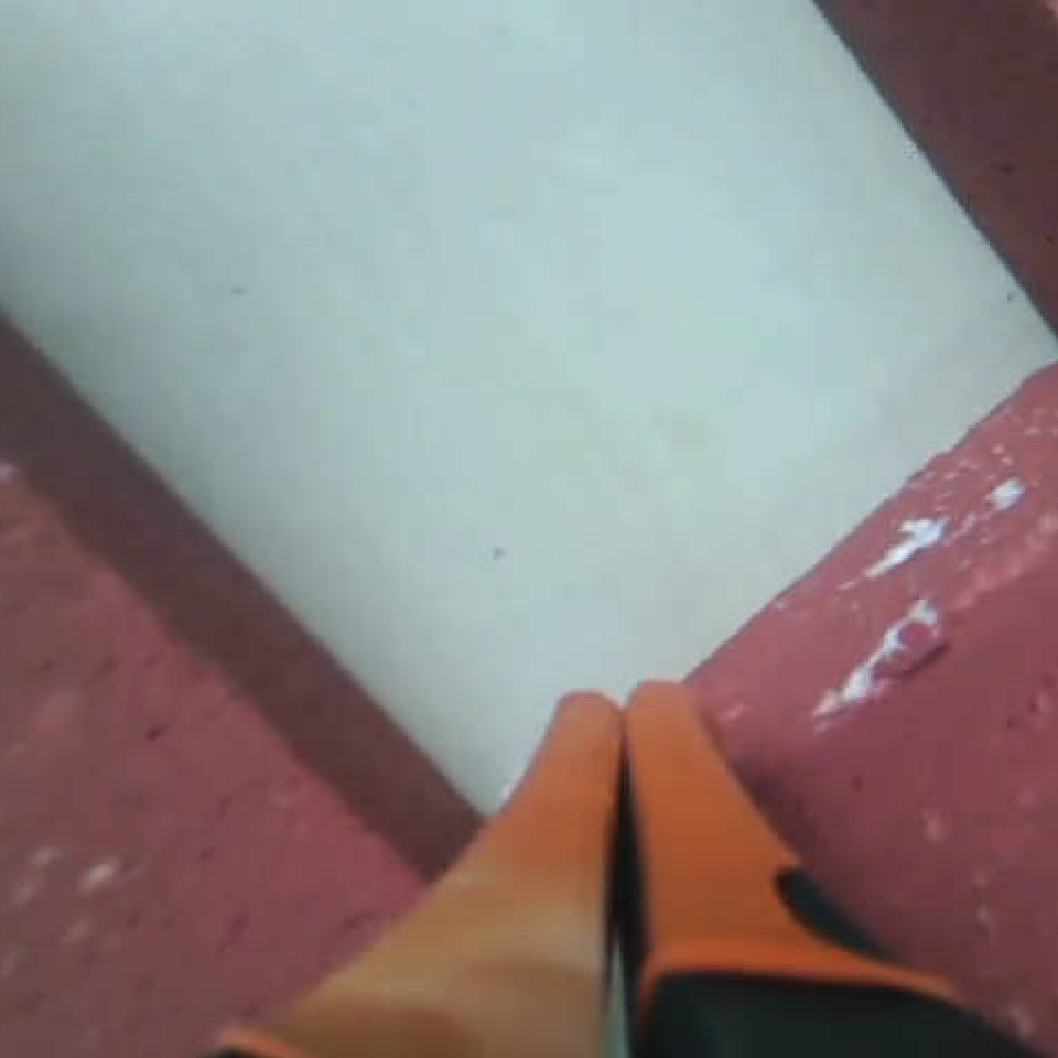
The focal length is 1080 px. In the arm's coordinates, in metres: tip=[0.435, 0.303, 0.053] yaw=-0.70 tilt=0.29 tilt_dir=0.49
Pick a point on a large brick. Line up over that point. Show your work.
Large brick: at (1037, 717)
Spot straight below the gripper: (581, 629)
Offset right in the picture ~ 0.060 m
Offset up in the picture ~ -0.003 m
Picture right, in the arm's axes = (cos(yaw), sin(yaw)) = (cos(-0.70), sin(-0.70)) = (0.765, -0.644)
Picture up, in the arm's axes = (-sin(yaw), cos(yaw)) = (0.644, 0.765)
Move = offset right * picture right + offset up * picture up = 0.060 * (0.765, -0.644) + (-0.003) * (0.644, 0.765) = (0.044, -0.041) m
Goal = tip + move = (0.435, 0.303) + (0.044, -0.041) = (0.479, 0.262) m
Length of the move = sqrt(0.044**2 + (-0.041)**2) = 0.060 m
Lined up to begin with (within 0.02 m)? 0.060 >= 0.02, so no
